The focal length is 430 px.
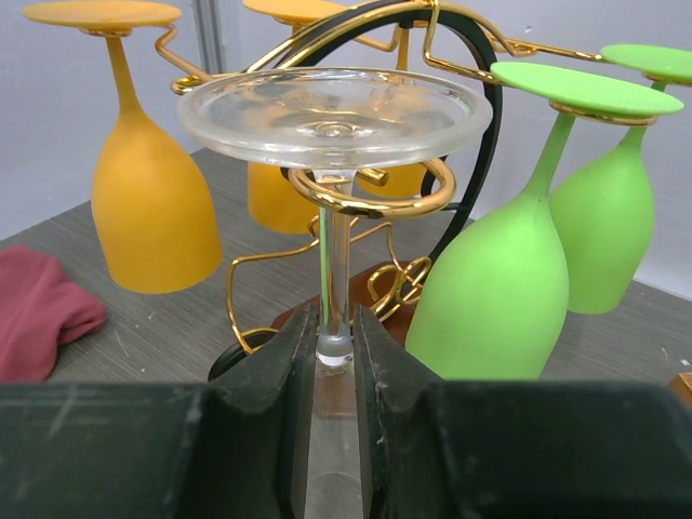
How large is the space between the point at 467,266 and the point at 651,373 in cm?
31.4

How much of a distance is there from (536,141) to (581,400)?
0.55 meters

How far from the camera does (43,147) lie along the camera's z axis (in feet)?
1.84

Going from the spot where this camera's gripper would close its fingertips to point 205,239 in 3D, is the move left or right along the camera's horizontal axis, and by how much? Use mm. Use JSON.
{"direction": "left", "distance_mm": 93}

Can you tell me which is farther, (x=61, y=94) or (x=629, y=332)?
(x=61, y=94)

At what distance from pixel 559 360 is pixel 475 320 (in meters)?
0.25

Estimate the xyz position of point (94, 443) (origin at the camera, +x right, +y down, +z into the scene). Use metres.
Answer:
(-0.018, 0.013, 0.031)

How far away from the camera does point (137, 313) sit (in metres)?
0.43

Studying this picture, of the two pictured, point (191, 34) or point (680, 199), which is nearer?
point (680, 199)

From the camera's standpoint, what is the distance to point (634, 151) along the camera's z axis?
272 mm

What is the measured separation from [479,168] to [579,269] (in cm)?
12.4

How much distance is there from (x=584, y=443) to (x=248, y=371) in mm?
68

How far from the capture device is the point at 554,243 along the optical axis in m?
0.21

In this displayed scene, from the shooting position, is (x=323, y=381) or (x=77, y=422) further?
(x=323, y=381)

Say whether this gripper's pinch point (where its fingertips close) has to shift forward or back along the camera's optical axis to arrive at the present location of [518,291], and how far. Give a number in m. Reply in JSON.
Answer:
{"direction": "forward", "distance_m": 0.053}

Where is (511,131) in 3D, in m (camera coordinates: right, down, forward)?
(0.212, -0.164, 0.521)

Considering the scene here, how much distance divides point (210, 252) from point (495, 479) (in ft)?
0.98

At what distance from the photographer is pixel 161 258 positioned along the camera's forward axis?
28.0 cm

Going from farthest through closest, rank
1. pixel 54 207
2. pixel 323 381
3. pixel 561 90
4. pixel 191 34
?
pixel 191 34 → pixel 54 207 → pixel 561 90 → pixel 323 381

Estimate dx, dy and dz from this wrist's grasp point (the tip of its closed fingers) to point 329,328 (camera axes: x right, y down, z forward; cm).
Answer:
(-0.1, 0.1, -2.1)

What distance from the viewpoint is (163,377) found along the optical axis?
0.37 m

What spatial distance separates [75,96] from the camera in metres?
0.57

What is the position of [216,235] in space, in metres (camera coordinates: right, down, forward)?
(-0.091, -0.022, 0.314)

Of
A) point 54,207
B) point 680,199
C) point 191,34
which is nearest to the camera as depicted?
point 680,199

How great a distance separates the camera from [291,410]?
7.2cm

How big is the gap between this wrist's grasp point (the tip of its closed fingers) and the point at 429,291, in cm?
10.6

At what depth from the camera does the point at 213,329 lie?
418mm
